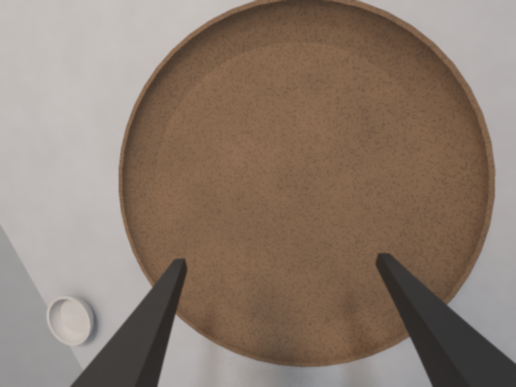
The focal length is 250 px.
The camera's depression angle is 77 deg.
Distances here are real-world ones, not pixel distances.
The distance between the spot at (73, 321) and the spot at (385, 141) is 33.5 centimeters.
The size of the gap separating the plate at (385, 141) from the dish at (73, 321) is 8.8 centimeters.
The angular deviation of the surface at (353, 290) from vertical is 90 deg.
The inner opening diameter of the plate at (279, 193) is 26.1 centimeters.
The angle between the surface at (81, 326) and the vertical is 90 deg.
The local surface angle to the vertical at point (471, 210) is 45 deg.
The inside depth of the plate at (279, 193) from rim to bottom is 1.7 centimeters.
